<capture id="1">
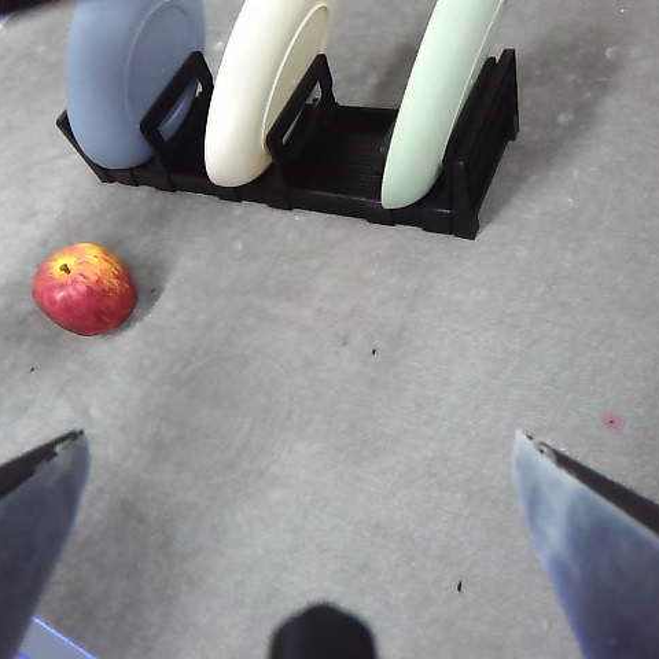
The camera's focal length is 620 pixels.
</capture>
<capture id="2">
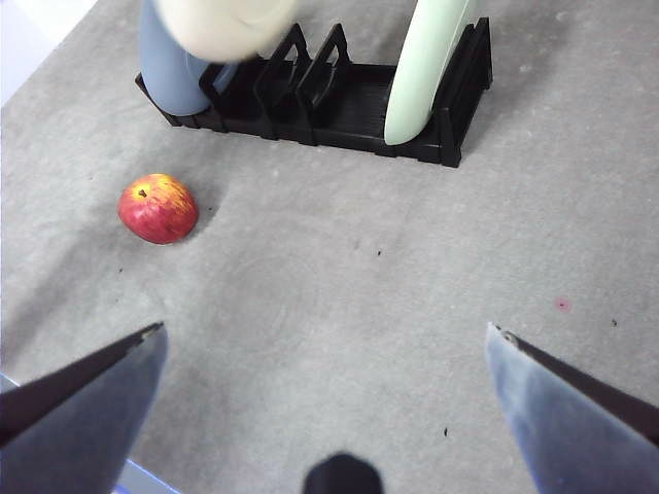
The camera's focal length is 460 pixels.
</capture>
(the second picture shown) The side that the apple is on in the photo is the left.
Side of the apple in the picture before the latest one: left.
